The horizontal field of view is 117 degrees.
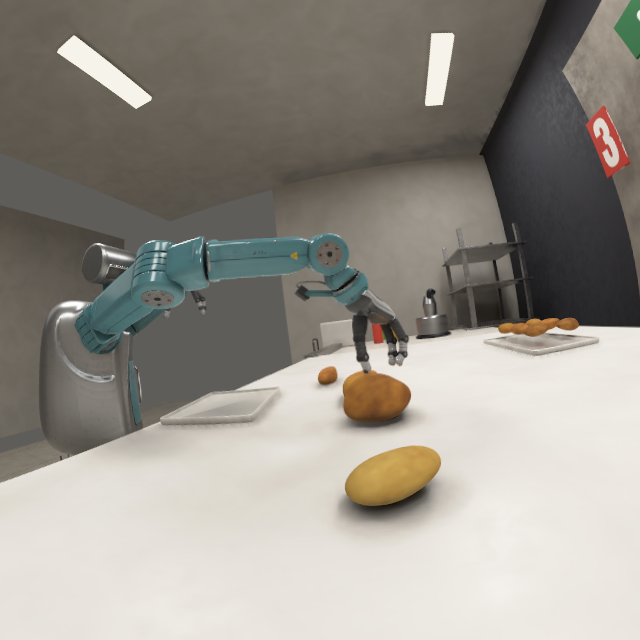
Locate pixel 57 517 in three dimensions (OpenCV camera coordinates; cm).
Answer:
(-30.3, 22.8, 22.0)

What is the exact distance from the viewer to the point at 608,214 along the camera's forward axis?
5.528ft

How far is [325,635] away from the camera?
118 mm

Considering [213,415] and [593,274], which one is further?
[593,274]

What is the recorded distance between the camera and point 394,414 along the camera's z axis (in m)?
0.518

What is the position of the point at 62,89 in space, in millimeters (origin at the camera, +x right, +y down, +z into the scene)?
(-2545, -2278, 1738)

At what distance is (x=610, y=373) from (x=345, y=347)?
2767 mm

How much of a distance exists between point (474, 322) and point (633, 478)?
124.89 inches

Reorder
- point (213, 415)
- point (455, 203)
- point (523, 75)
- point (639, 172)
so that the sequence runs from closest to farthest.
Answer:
point (213, 415)
point (639, 172)
point (523, 75)
point (455, 203)

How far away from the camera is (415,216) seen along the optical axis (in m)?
4.391

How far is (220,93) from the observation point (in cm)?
265.3

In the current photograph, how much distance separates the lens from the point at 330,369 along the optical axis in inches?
41.15

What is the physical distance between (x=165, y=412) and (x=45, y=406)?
4.760 meters

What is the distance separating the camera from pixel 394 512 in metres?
0.251

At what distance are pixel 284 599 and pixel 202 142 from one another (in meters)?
4.472

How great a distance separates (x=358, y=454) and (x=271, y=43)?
3.233 meters

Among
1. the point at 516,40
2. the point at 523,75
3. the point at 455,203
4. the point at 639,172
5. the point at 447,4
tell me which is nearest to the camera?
the point at 639,172

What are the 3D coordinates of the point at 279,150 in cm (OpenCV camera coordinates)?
(-58.7, -245.6, 407.5)

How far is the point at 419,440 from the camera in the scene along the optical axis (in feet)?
1.382

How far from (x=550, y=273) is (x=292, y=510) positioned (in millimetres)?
3847

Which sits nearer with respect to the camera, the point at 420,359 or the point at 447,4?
the point at 420,359

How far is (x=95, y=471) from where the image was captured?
0.367 metres

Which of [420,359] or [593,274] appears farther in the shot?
[593,274]
